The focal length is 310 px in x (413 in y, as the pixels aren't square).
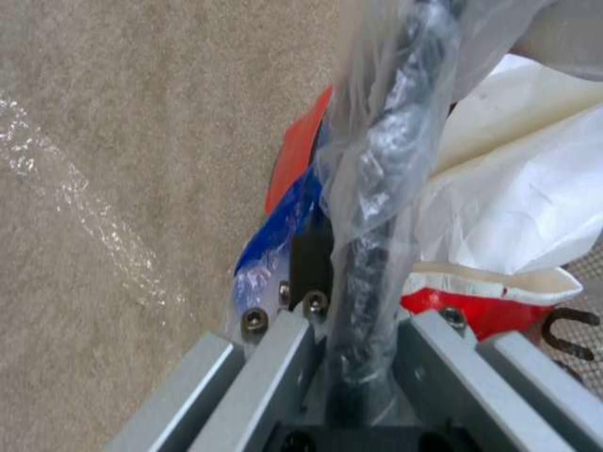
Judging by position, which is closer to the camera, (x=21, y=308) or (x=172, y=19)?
(x=21, y=308)

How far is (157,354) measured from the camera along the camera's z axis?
0.368 m

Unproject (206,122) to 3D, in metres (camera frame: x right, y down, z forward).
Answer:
(-0.125, -0.100, 0.405)

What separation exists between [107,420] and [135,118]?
0.887ft

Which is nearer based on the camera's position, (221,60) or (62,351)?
(62,351)

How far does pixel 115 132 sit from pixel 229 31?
0.591ft

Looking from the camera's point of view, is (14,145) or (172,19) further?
(172,19)

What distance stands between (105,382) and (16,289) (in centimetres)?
12.0

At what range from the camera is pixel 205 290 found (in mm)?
390

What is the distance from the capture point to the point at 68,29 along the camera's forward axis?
1.195 feet

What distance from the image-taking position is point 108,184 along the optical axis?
1.196 ft

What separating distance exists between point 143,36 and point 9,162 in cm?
18.5

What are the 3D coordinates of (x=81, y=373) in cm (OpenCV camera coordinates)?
(-24.9, 12.8, 34.3)

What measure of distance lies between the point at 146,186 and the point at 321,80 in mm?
269

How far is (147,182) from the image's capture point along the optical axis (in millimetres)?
378

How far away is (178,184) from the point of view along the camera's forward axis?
0.389 metres

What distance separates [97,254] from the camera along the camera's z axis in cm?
35.6

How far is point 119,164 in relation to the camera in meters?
0.370

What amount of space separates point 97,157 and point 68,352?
171 millimetres

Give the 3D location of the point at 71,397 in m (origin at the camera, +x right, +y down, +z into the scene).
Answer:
(-0.258, 0.146, 0.339)

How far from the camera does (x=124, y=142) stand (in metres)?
0.373
